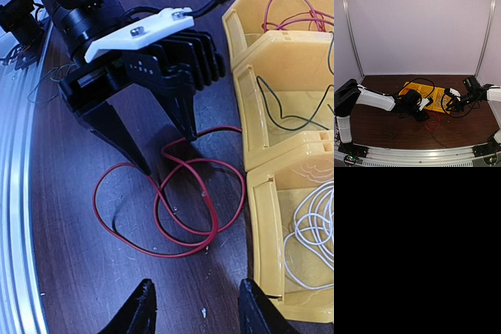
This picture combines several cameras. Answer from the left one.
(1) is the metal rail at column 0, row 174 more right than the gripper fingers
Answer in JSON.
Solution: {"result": false}
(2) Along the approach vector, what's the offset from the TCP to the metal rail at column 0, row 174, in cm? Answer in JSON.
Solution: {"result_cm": 18.9}
